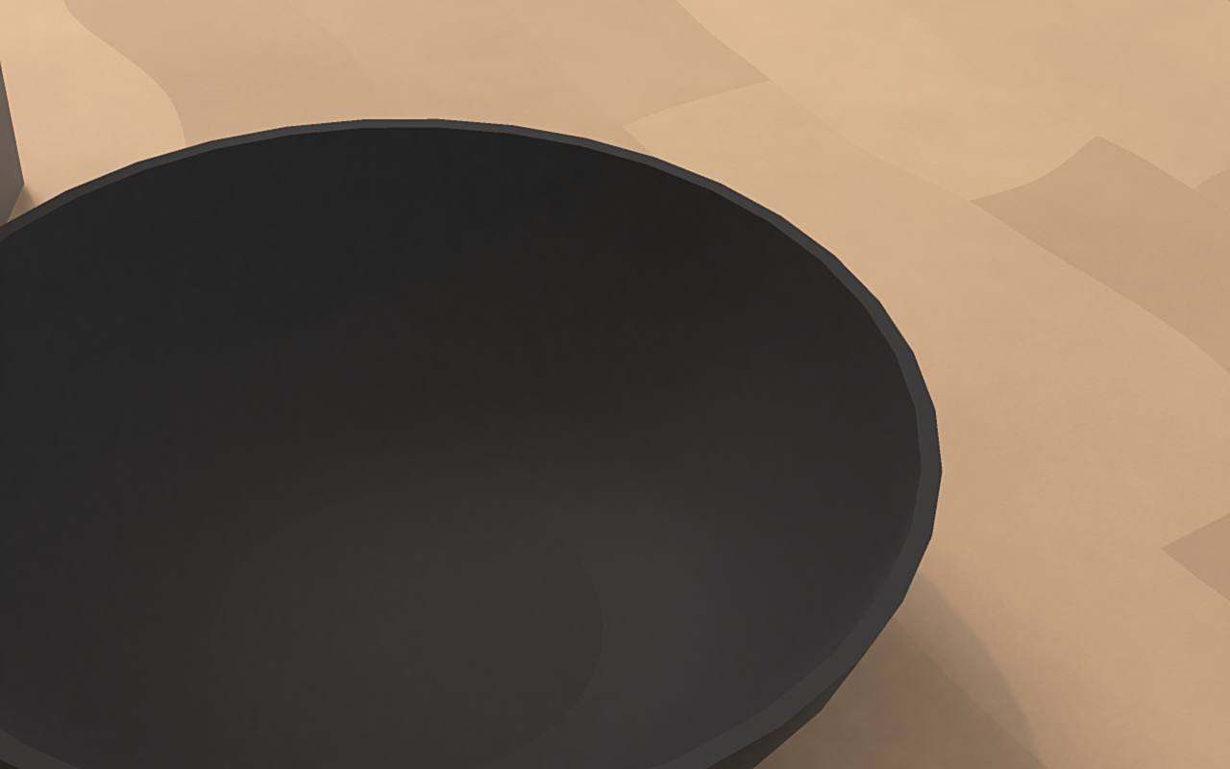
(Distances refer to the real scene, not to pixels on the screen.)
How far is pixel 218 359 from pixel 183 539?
3.5 cm

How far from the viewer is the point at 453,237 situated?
0.316 meters

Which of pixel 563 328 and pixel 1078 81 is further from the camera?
pixel 1078 81

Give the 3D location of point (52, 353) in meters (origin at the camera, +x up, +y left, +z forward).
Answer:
(0.005, 0.094, 0.284)

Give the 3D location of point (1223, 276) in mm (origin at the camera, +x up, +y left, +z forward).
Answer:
(24, -136, 379)

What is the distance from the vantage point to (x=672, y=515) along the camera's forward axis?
295 mm

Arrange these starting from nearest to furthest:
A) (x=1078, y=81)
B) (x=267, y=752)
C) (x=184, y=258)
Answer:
(x=267, y=752), (x=184, y=258), (x=1078, y=81)

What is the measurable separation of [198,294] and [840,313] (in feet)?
0.375

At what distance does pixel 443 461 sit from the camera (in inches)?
12.22

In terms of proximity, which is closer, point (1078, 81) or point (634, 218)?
point (634, 218)

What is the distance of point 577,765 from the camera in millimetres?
258

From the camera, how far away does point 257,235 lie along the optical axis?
308 mm

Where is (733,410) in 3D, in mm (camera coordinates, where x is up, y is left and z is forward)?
(-5, -21, 295)

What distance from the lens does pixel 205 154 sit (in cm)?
29.9

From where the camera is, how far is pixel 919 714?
0.276m

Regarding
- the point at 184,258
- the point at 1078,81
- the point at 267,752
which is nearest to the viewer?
the point at 267,752

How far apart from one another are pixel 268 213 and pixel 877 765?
14.4 centimetres

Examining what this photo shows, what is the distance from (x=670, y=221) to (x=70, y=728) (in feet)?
0.434

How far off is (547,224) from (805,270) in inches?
2.11

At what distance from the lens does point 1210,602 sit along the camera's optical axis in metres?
0.300

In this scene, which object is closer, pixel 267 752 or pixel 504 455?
pixel 267 752

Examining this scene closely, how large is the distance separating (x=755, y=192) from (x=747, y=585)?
14.4 cm

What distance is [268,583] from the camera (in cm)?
28.6
